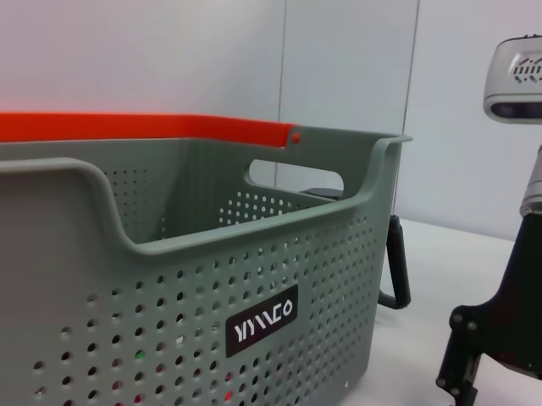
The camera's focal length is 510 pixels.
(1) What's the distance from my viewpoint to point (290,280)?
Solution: 11.2in
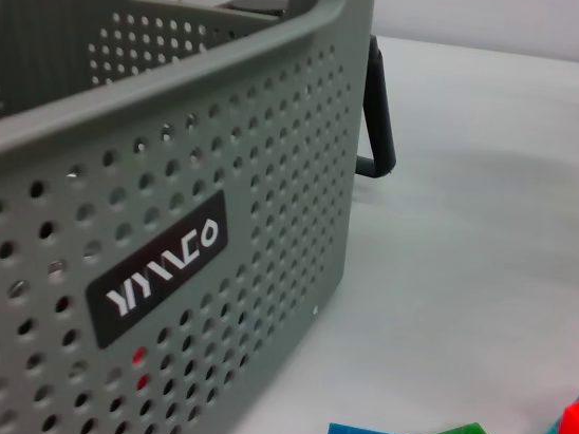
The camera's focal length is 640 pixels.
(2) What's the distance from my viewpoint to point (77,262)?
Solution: 6.1in
